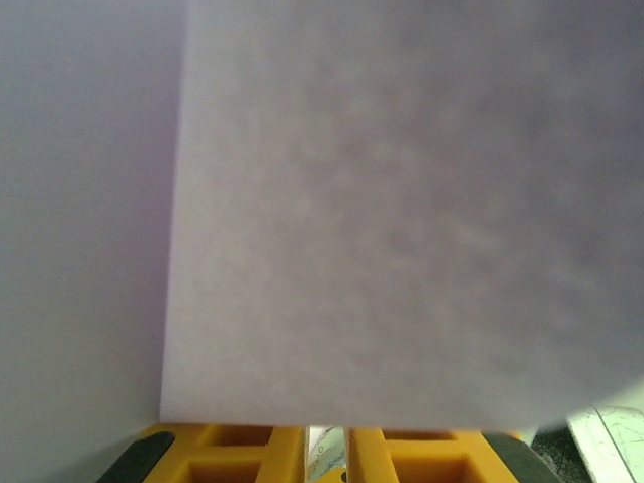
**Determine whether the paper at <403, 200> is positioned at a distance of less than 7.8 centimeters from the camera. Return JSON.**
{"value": true}

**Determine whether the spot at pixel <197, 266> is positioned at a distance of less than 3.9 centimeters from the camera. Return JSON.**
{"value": false}

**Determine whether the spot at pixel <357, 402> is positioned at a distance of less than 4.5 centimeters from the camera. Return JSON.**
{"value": false}

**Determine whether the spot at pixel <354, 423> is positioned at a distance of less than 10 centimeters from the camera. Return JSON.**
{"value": true}

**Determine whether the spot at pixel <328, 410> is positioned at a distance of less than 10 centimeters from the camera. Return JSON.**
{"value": true}

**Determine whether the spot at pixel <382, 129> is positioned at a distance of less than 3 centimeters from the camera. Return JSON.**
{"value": false}

